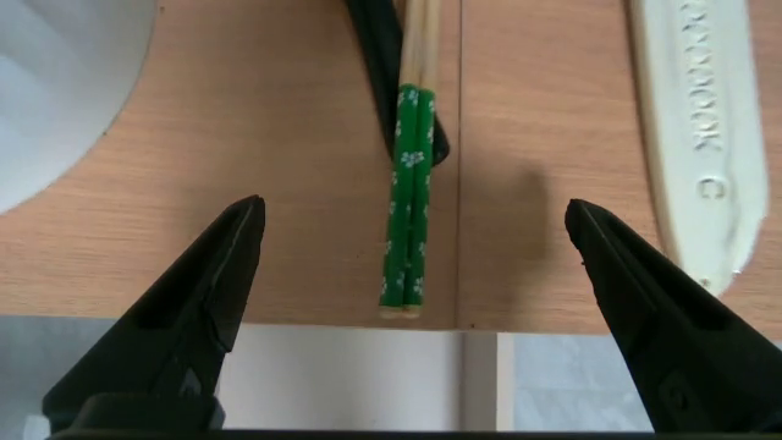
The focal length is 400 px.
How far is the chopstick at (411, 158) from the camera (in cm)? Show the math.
Real size ≈ 1.3 cm
Endpoints: (395, 157), (430, 160)
Size in pixels = √((430 - 395)² + (160 - 157)²) = 35 px
Depth = focal length × real size / size in pixels = 400 × 1.3 / 35 = 14.9 cm
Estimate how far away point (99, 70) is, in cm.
14.1
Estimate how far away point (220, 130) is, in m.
0.154
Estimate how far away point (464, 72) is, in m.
0.165
